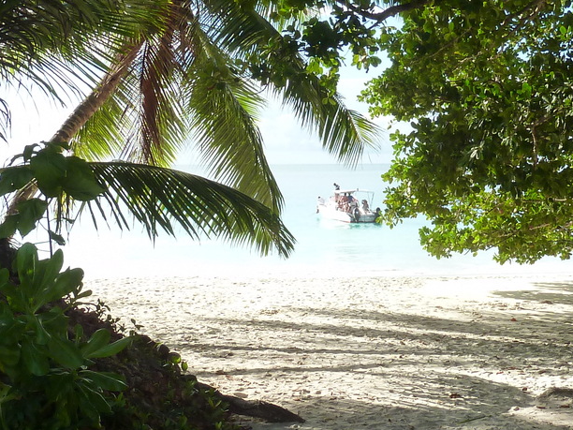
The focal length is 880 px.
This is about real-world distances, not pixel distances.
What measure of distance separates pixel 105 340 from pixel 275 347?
6464 millimetres

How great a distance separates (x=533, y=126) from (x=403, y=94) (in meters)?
1.48

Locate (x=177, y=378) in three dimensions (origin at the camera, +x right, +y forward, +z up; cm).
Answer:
(-65, 538, -99)

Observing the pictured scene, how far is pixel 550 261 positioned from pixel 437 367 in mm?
19640

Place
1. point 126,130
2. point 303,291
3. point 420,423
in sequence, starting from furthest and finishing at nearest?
1. point 303,291
2. point 126,130
3. point 420,423

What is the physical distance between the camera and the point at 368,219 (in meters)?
51.0

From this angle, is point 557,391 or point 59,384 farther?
point 557,391

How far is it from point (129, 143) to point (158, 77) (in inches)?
43.6

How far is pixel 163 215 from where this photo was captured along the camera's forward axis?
6158 millimetres

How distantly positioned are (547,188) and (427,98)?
1.51 metres

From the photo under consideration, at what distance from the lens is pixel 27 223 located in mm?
3798

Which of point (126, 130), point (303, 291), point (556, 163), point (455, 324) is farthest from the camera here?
point (303, 291)

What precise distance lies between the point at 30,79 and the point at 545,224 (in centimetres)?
588

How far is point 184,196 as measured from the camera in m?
6.19

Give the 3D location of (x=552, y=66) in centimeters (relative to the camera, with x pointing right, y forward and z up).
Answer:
(239, 777, 132)

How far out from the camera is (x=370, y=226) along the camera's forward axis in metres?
51.2

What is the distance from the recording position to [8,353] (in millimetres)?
3565

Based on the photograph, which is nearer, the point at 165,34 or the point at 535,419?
the point at 535,419

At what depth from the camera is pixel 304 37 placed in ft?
21.3

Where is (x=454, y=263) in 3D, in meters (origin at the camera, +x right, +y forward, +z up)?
(5.49, 28.49, -1.59)

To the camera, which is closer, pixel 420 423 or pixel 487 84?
pixel 420 423

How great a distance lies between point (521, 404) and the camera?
671 cm

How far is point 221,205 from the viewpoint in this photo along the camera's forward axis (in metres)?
6.39
